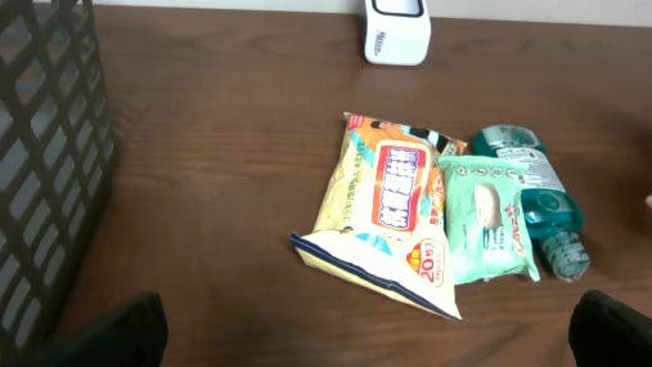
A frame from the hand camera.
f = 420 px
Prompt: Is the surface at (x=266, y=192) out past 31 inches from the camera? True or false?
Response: false

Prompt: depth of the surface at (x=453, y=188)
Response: Depth: 37.2 centimetres.

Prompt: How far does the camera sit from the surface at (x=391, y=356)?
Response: Estimated at 30.8 centimetres.

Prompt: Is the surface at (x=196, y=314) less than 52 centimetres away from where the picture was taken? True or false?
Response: true

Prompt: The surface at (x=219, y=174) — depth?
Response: The surface at (x=219, y=174) sits about 40.8 centimetres away.

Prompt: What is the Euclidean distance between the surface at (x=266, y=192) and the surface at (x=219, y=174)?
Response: They're about 5.0 centimetres apart.

